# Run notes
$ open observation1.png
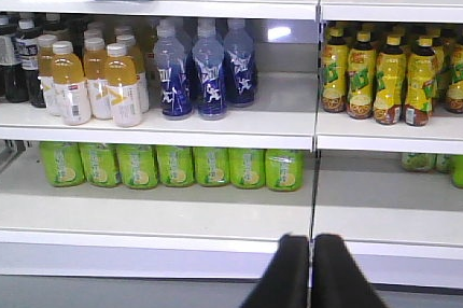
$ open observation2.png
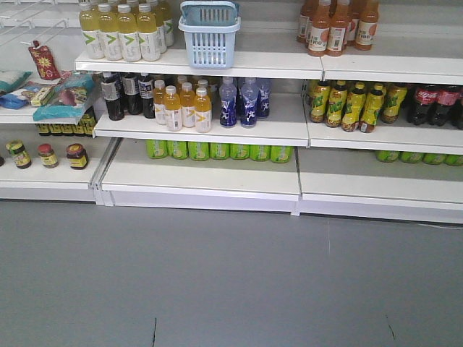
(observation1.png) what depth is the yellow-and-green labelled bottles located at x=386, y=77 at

1188 mm

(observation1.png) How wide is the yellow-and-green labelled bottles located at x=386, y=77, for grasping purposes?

62 mm

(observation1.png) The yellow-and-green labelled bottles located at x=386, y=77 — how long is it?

207 mm

